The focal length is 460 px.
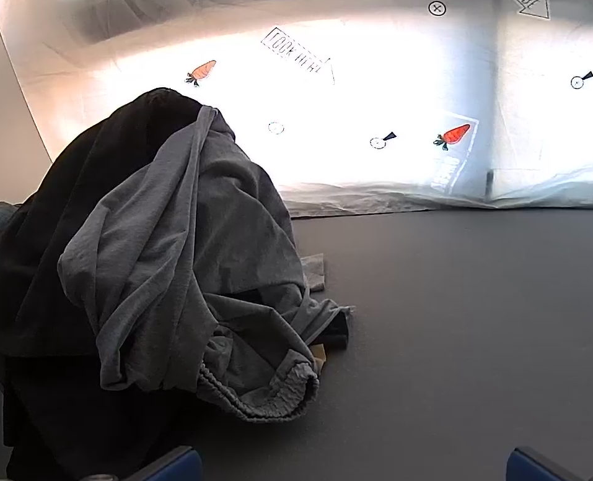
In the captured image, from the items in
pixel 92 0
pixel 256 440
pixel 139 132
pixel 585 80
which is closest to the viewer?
pixel 256 440

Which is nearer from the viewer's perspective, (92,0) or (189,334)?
(189,334)

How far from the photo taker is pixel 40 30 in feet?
2.889

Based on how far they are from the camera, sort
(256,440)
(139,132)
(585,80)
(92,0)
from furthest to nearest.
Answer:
(92,0)
(585,80)
(139,132)
(256,440)

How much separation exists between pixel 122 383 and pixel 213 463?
5.31 inches

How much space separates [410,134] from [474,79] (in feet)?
0.533

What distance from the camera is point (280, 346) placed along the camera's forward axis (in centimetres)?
54.8

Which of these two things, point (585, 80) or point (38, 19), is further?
point (38, 19)

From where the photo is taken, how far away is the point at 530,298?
59.8 cm

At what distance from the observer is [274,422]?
0.478 metres

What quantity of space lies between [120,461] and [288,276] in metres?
0.305

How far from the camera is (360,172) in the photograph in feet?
2.945

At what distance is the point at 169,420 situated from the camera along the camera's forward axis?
484mm

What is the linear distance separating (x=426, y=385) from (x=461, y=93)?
1.749 feet

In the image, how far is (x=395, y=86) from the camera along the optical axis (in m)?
0.786

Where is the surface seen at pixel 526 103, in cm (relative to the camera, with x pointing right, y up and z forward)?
(40.0, 26.5, 72.2)

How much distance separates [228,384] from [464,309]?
337 mm

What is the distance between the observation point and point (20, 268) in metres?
0.538

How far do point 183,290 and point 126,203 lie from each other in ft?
0.452

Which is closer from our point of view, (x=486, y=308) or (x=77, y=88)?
(x=486, y=308)

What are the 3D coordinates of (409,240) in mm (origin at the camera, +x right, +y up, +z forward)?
(201, 3, 794)

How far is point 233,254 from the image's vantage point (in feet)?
1.807

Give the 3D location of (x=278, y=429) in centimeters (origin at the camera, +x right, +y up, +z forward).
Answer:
(-2.3, -20.6, 47.0)
